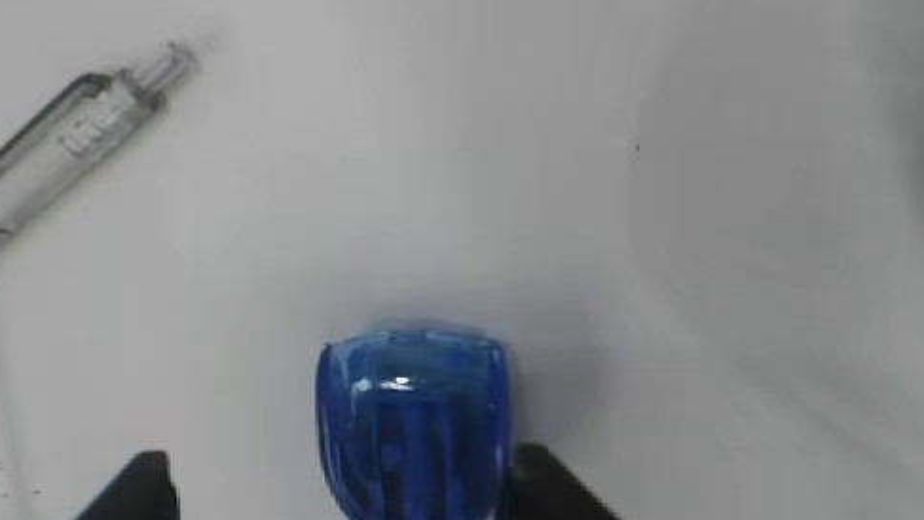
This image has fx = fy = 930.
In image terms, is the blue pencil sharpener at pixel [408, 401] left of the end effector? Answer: no
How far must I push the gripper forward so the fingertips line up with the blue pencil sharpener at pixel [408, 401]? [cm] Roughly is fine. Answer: 5 centimeters forward.
